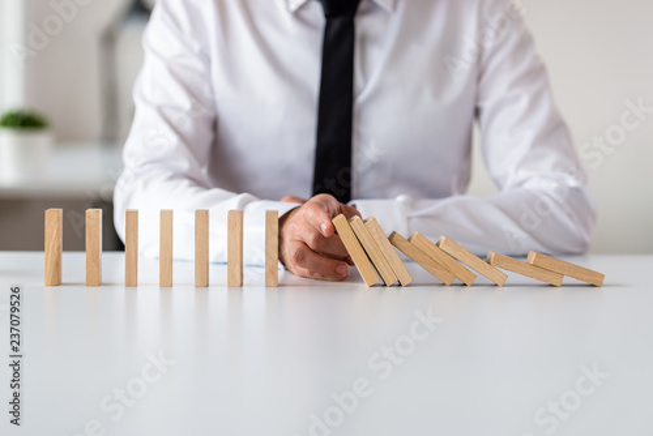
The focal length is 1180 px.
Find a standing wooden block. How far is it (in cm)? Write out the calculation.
Pixel: (54, 246)
Edge pixels: (52, 285), (55, 209)
Apparent size = √((55 − 52)² + (285 − 209)²) = 76 px
True size ≈ 7.5 cm
Distance from the camera = focal length × true size / apparent size = 1180 × 7.5 / 76 = 116.4 cm
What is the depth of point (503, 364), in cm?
94.0
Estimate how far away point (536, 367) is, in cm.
94.3
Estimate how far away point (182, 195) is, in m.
1.598
